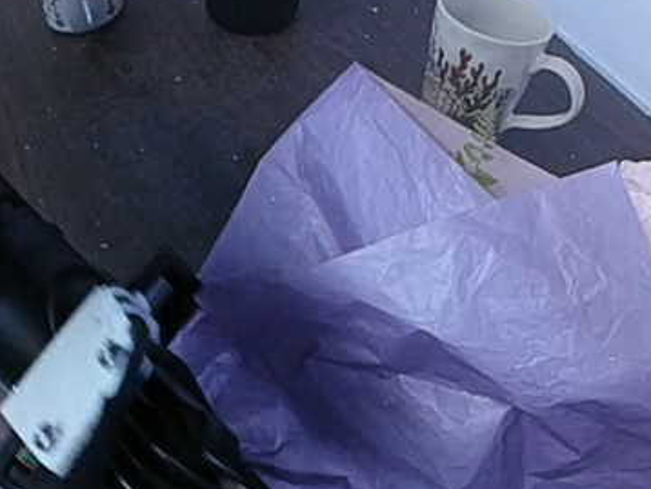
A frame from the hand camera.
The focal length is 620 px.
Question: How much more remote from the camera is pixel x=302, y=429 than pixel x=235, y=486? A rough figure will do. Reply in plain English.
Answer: Pixel x=302, y=429 is more remote from the camera than pixel x=235, y=486 by 5 inches.

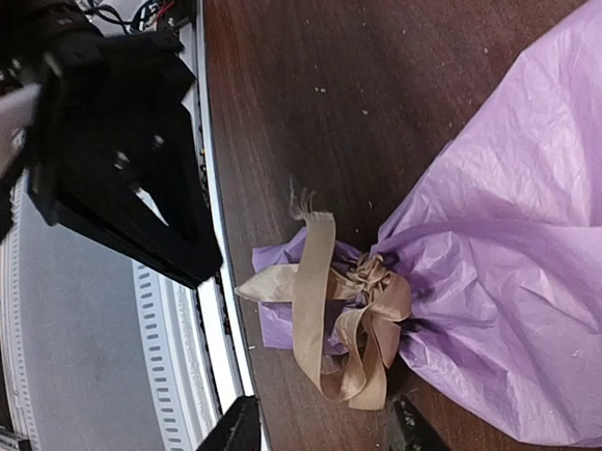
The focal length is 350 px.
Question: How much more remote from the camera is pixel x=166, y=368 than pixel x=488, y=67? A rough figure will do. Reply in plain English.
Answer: Pixel x=166, y=368 is more remote from the camera than pixel x=488, y=67 by 2 inches.

